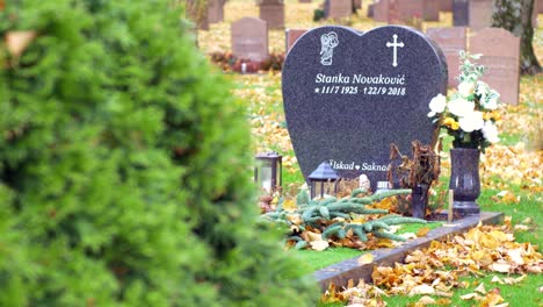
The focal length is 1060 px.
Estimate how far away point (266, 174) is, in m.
8.922
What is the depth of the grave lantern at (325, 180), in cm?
835.9
